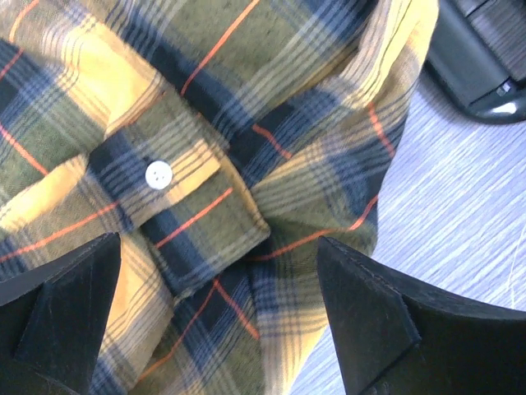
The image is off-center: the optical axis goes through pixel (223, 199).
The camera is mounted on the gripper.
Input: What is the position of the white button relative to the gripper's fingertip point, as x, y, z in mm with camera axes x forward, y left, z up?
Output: 20, 28, 31
